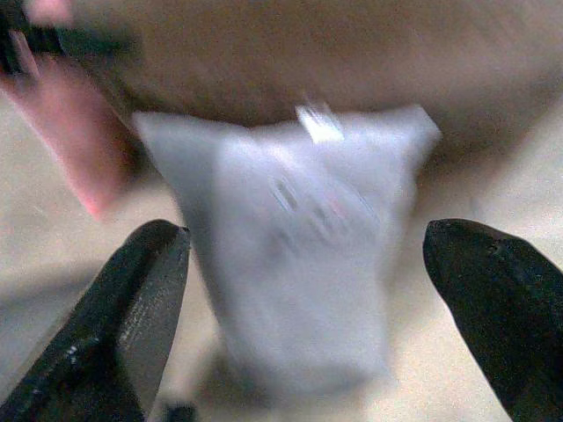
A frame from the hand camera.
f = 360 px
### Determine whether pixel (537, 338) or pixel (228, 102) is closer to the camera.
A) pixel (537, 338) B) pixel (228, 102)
A

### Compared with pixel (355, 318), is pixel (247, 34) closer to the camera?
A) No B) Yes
B

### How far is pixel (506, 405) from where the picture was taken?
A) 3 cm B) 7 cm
B

